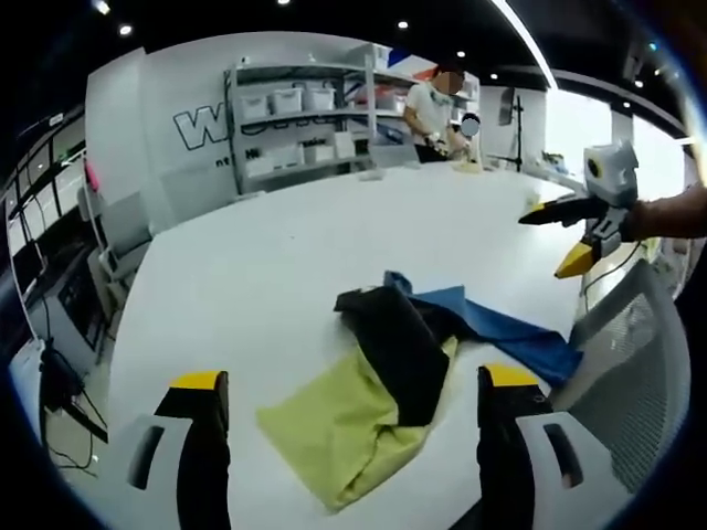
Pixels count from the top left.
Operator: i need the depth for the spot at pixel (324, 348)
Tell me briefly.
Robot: 28.1 centimeters from the camera.
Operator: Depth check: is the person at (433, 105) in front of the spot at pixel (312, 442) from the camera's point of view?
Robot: no
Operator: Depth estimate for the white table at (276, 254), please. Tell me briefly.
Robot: Maybe 49.6 centimeters.
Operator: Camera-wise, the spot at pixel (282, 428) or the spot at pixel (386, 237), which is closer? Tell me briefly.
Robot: The spot at pixel (282, 428) is the nearer one.
